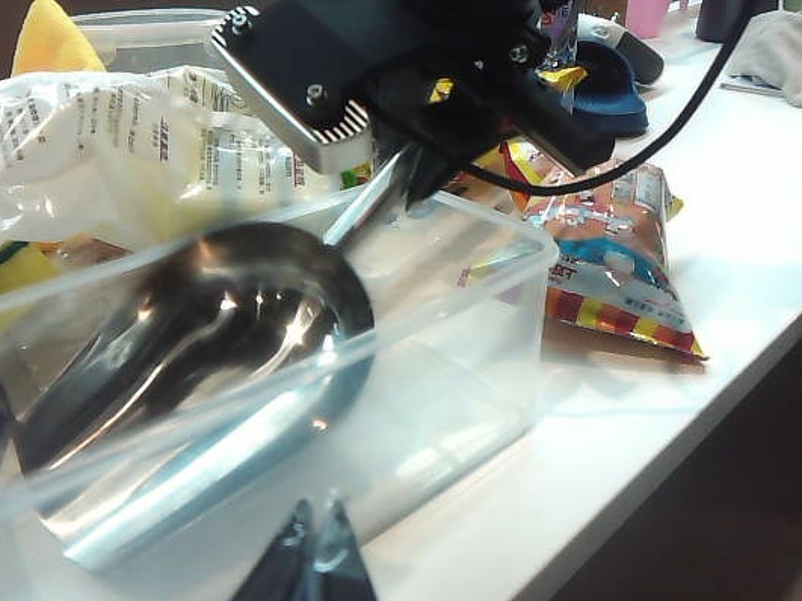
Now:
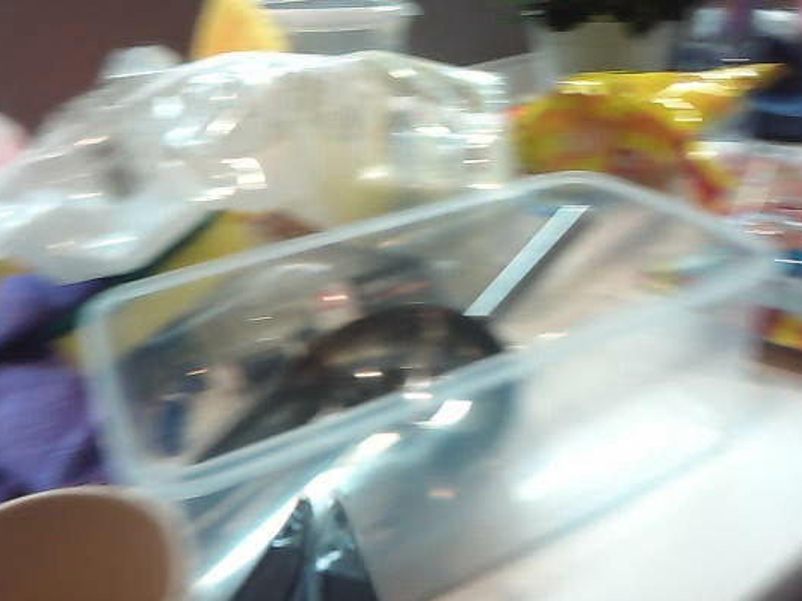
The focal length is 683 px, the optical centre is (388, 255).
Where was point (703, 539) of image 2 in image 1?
[513, 518]
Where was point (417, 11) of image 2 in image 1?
hidden
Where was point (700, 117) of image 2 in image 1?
hidden
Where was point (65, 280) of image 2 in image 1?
out of view
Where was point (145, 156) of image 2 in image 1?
out of view
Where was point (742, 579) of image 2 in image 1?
[546, 550]
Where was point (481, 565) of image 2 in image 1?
hidden
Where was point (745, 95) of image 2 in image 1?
[557, 99]
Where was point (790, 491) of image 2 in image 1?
[593, 463]
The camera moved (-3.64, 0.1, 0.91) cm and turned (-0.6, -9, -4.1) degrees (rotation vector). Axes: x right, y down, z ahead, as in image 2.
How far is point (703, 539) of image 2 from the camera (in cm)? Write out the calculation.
Same point in image 1: (513, 518)
Lens distortion: small
With the camera's turn undone = (513, 518) rotated by (0.6, 9, 4.1) degrees = (607, 533)
Disparity in x = 607 - 703 = -96 px
Pixels from centre = 607 - 388 = 219 px
Depth = (focal length · move right - pixels from centre · move ahead) / disparity = (683 · (-3.64) - 219 · 0.91) / (-96) = (-2486.12 - 199.29) / (-96) = -2685.41 / (-96) = 28.0 cm
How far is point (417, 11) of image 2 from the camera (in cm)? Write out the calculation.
Same point in image 1: hidden, so can't triangulate
Estimated depth ≈ 87.5 cm
